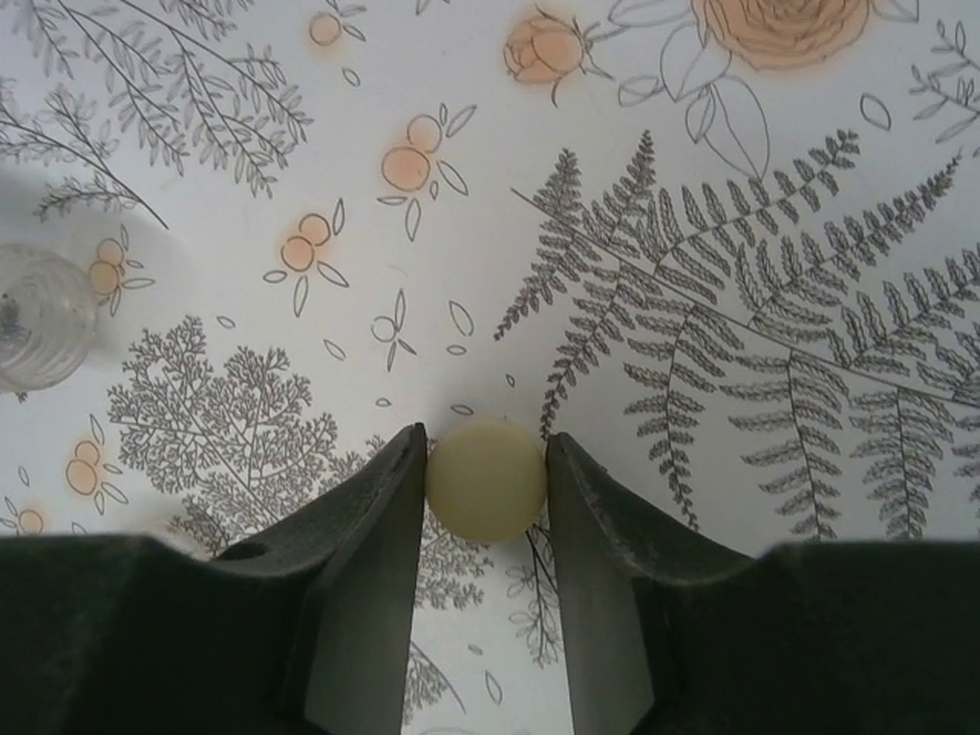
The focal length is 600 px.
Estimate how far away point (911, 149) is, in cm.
13.3
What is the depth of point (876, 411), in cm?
13.8
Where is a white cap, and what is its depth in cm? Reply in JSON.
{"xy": [486, 480], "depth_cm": 14.0}
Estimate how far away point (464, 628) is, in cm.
16.0
